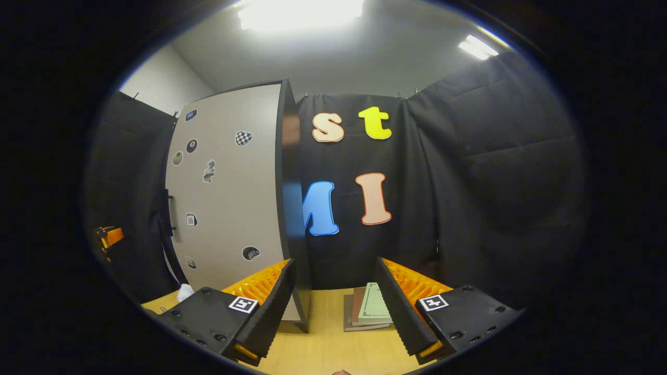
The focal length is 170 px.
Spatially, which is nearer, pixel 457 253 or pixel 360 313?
pixel 360 313

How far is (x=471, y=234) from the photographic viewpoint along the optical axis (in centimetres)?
54.1

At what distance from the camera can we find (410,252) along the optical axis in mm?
771

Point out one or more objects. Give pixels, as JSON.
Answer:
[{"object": "table", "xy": [323, 354]}]

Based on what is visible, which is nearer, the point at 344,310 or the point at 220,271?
the point at 220,271

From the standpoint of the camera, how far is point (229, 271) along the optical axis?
0.335 metres

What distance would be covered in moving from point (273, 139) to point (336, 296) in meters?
0.763

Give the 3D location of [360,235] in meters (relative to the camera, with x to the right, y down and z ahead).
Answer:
(0.137, 0.258, 0.823)

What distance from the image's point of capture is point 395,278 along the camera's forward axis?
0.104 metres

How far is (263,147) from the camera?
0.374 meters

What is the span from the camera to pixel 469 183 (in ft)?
1.882

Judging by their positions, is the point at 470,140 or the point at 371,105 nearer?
the point at 470,140

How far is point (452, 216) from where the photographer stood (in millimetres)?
625

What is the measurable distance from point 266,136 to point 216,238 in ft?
1.085

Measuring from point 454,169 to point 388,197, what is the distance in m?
0.392

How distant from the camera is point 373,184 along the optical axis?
2.836 feet

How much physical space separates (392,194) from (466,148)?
1.589 ft

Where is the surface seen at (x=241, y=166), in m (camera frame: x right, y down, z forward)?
(-0.232, -0.069, 0.363)
